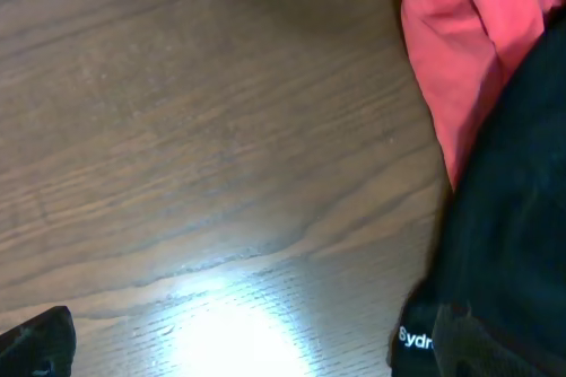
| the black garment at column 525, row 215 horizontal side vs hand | right |
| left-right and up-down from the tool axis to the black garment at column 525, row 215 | 17 centimeters to the right and 3 centimeters down |
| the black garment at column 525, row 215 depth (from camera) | 23 centimeters |
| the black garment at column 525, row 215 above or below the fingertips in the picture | above |
